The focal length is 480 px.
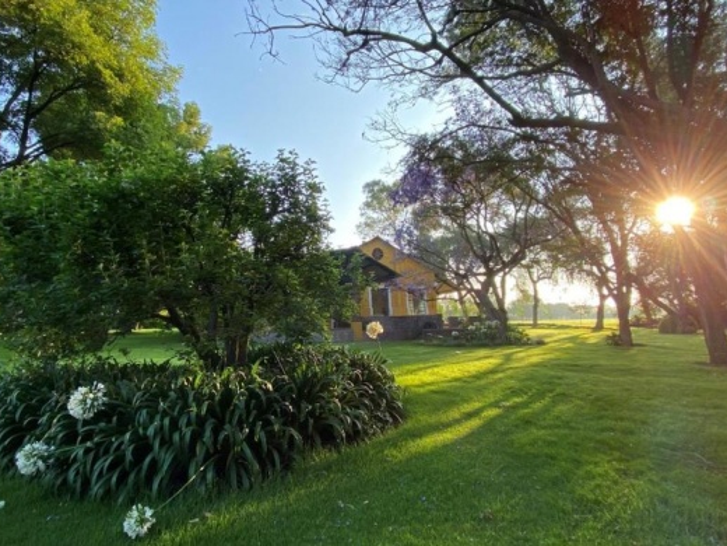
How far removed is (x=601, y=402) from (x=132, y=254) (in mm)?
5960

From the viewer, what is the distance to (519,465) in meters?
4.08

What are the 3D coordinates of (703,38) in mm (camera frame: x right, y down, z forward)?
(4675, -3229, 6961)

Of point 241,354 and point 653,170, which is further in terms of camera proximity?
point 653,170

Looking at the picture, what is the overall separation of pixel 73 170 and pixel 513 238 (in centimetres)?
1737

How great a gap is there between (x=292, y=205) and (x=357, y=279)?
4.88ft

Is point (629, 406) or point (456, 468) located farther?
point (629, 406)

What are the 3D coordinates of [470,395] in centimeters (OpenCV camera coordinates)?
(151, 174, 699)

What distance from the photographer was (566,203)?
16.2 metres

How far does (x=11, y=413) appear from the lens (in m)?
4.64

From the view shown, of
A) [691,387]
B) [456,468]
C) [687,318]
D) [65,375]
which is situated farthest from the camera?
[687,318]

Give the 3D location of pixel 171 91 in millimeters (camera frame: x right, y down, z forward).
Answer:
(-7421, -6976, 18233)

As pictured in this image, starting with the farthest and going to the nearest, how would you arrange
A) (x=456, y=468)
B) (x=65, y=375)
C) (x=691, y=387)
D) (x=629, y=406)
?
(x=691, y=387), (x=629, y=406), (x=65, y=375), (x=456, y=468)

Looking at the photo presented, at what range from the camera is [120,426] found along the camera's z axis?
387 cm

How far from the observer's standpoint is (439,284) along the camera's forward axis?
24.7 metres

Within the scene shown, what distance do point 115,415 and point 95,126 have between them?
13.5m

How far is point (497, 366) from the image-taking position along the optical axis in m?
10.6

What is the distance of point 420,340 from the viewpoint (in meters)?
20.4

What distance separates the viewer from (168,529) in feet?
9.67

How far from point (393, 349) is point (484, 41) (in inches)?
399

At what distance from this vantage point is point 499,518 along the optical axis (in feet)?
10.3

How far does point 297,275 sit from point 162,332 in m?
1.77

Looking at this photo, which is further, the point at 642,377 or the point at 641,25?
the point at 642,377
